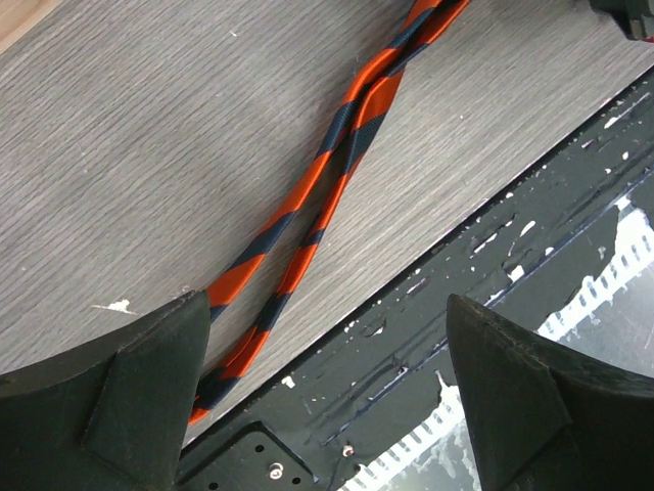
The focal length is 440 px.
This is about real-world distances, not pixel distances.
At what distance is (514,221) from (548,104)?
79mm

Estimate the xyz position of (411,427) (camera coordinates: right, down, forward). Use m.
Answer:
(0.063, 0.135, 0.327)

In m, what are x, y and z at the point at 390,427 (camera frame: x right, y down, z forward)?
(0.047, 0.134, 0.323)

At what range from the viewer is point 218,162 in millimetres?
251

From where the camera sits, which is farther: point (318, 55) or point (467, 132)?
point (467, 132)

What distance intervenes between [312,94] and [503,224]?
0.158 meters

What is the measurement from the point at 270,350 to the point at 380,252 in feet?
0.317

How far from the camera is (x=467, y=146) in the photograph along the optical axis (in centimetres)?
28.2

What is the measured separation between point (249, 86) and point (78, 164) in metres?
0.100

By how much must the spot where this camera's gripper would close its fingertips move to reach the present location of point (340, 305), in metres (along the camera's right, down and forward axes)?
(0.009, 0.021, 0.143)

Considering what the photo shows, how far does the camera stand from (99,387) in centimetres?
8.0

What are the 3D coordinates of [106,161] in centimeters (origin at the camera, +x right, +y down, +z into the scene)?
(-11.8, -4.5, 23.8)

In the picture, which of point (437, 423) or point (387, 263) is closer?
point (387, 263)

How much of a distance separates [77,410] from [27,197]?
0.205 metres

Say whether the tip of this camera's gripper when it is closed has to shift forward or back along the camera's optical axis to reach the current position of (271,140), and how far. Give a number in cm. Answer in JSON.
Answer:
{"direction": "forward", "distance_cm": 10.5}

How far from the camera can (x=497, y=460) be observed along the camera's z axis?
0.340 feet

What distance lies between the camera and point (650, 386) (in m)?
0.071

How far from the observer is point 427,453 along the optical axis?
0.337 metres

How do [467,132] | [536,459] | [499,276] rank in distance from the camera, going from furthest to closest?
1. [499,276]
2. [467,132]
3. [536,459]

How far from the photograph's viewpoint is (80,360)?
0.088 metres

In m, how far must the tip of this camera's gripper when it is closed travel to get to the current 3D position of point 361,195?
0.137

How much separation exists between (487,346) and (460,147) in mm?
198

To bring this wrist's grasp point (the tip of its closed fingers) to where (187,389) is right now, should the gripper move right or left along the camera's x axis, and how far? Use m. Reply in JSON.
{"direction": "left", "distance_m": 0.040}

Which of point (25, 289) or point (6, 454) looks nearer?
point (6, 454)

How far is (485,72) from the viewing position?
10.71 inches

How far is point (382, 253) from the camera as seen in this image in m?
0.289

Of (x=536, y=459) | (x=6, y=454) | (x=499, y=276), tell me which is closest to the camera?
(x=6, y=454)
